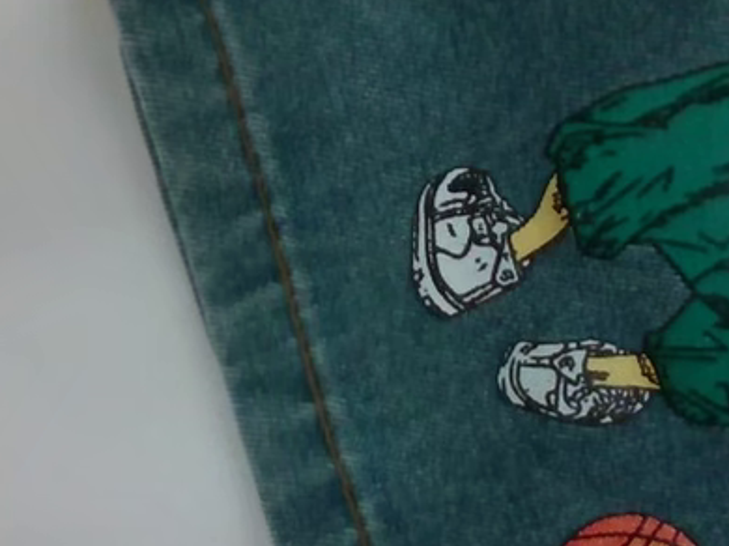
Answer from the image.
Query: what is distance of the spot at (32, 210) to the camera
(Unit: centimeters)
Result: Its depth is about 21 centimeters.
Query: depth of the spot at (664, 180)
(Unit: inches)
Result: That's 8 inches.
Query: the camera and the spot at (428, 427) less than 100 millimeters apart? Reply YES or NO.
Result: NO
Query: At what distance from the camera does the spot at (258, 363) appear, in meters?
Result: I'd estimate 0.20 meters.
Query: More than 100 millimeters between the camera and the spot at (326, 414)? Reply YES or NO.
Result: YES
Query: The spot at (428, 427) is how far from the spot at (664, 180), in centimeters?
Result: ~6 centimeters
